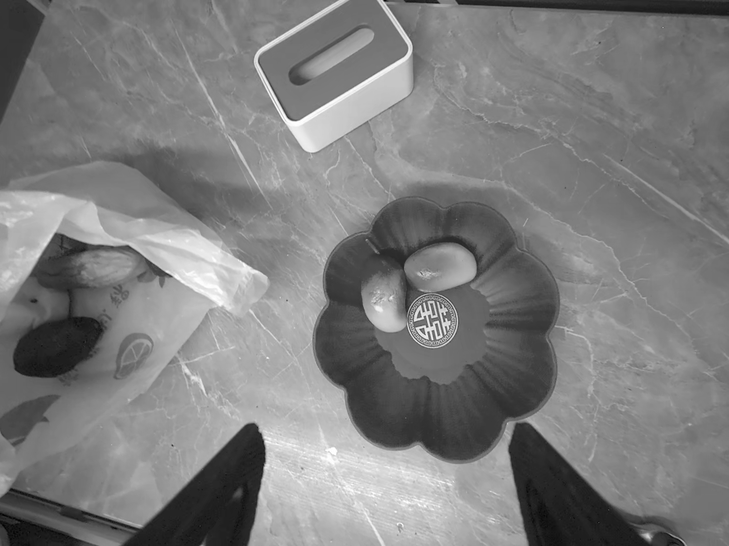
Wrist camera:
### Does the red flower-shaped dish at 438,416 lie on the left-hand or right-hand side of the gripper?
Easy: right.

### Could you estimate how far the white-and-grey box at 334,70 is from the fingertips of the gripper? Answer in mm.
It measures 399 mm.

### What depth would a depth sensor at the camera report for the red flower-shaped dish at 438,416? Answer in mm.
The camera is 321 mm from the red flower-shaped dish at 438,416.

